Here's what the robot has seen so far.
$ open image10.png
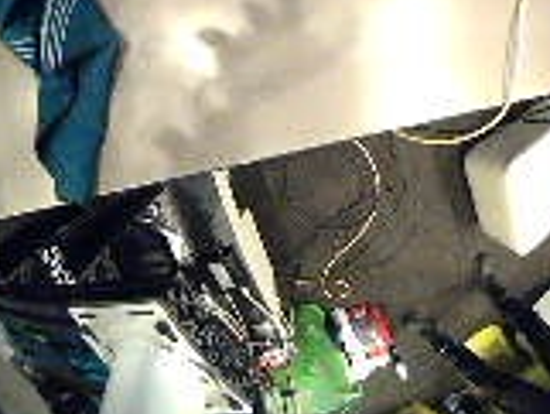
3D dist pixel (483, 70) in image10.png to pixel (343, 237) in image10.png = 90.3 centimeters
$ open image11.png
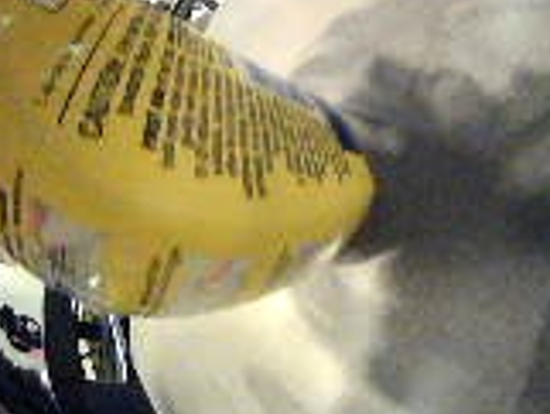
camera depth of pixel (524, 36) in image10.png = 15.9 centimeters
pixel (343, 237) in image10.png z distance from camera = 104.4 centimeters
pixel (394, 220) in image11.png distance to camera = 8.0 centimeters
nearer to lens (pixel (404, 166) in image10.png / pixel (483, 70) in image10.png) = pixel (483, 70) in image10.png
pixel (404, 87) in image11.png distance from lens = 7.8 centimeters
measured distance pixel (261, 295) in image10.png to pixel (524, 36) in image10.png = 79.8 centimeters
